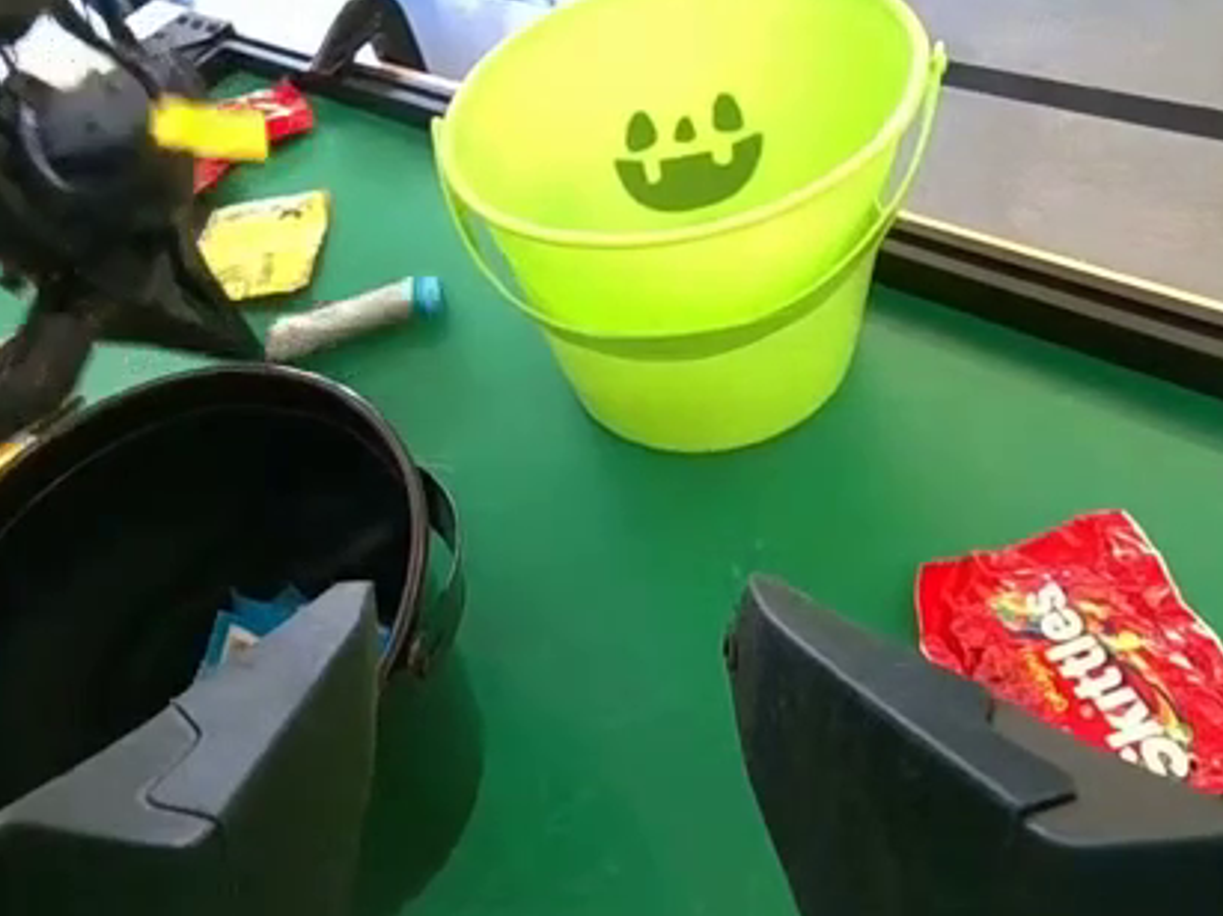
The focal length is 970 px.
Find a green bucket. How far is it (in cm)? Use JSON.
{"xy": [671, 132], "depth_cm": 38.0}
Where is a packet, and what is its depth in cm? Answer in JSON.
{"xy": [1060, 620], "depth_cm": 27.4}
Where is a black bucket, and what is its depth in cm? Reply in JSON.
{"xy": [233, 480], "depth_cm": 30.2}
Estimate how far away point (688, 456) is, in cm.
35.4
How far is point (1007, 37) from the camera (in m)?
1.816
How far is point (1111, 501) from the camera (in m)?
0.299
